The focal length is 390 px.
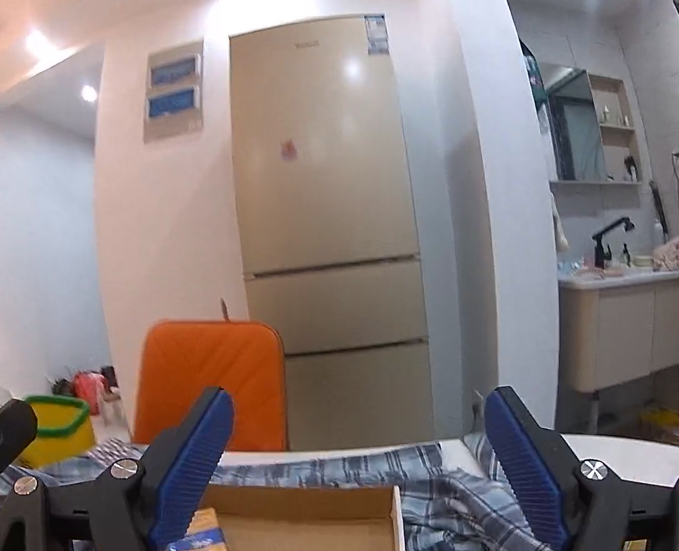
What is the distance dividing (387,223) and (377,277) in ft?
0.52

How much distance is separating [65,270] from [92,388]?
1.02 metres

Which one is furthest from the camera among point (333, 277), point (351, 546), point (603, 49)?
point (603, 49)

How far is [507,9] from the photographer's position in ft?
3.64

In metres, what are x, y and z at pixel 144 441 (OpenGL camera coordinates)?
(-0.391, -0.324, -0.640)

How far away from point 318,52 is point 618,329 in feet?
4.75

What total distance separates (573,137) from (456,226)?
809mm

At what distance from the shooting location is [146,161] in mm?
1636

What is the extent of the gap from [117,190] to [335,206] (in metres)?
1.24

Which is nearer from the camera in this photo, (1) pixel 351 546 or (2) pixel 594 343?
(1) pixel 351 546

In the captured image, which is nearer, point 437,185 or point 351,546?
point 351,546

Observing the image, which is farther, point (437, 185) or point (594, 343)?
point (437, 185)

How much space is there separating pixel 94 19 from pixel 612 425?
3.69 metres

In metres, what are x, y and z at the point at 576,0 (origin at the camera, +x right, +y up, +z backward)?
(1.296, 1.575, -1.426)

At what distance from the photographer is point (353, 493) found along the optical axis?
33.5 centimetres

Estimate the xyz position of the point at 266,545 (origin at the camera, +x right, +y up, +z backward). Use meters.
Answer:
(-0.074, -0.258, -0.299)

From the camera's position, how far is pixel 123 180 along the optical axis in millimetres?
1644

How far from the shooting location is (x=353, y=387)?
1.13 m

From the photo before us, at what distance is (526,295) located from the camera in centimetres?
117.6

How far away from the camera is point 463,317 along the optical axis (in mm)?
1573

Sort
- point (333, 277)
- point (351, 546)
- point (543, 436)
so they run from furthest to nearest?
point (333, 277) → point (351, 546) → point (543, 436)

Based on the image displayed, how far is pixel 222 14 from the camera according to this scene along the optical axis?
1.59 m

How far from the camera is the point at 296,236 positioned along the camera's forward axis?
1.11 m
